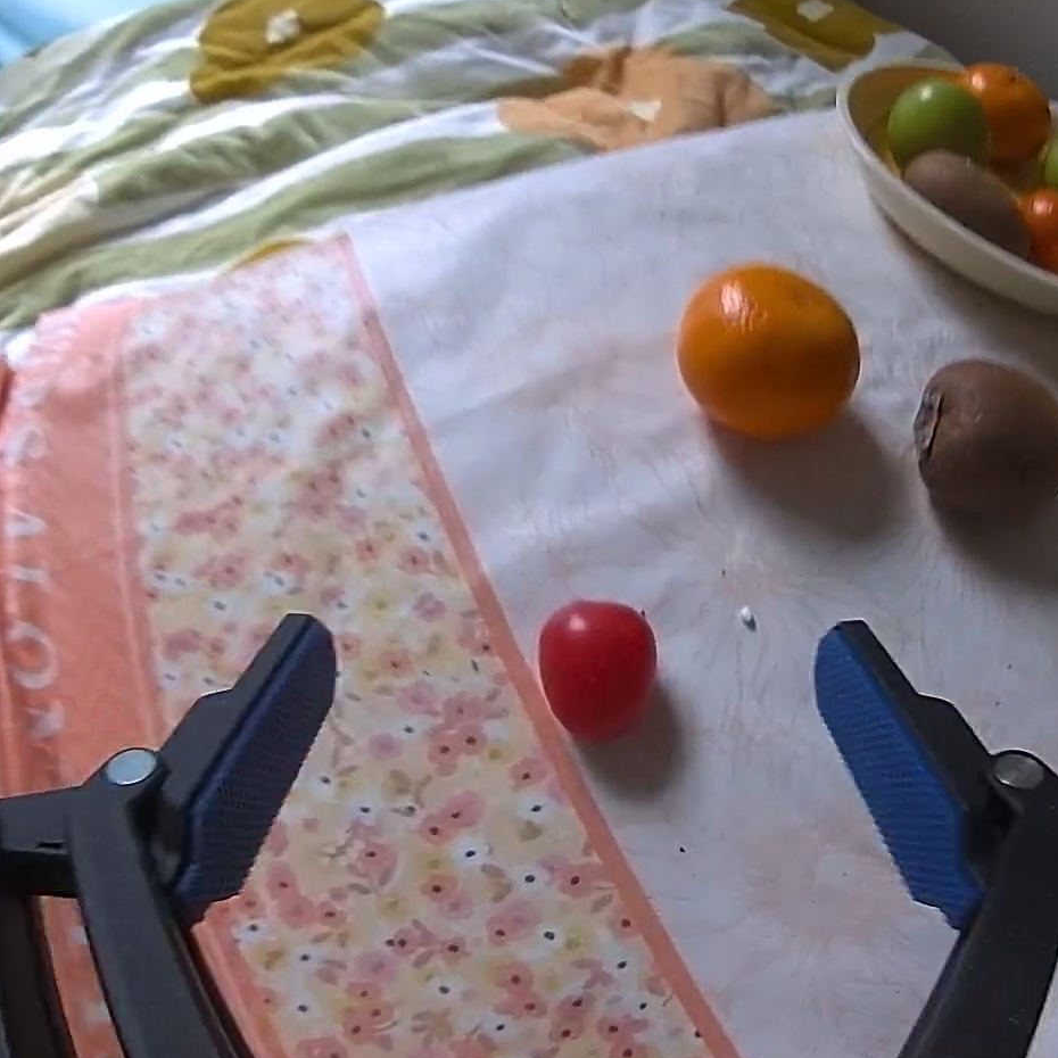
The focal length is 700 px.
Q: If the robot picked up the small red round tomato seen at (596, 649), which way would it have to carry it in the image to reach the kiwi seen at (994, 444), down or up?
A: Up
Q: To land on the kiwi seen at (994, 444), should the cloth seen at (173, 140) move up or down on screen?
A: Down
Q: When the kiwi seen at (994, 444) is moved to the cloth seen at (173, 140), does it go right or left in the photo?
A: Left
Q: For the cloth seen at (173, 140), the stationary target, which direction must the small red round tomato seen at (596, 649) be moved horizontally in the image?
A: Left
Q: Depth from the camera, the cloth seen at (173, 140) as reference: is the kiwi seen at (994, 444) farther or closer?
A: Closer
Q: does moving the small red round tomato seen at (596, 649) to the cloth seen at (173, 140) mean bringing it closer to the camera or farther from the camera?
A: Farther
Q: Is a finger opening of 0.5 inches too small for the small red round tomato seen at (596, 649)? Write 1 for yes and 0 for no.
A: 1
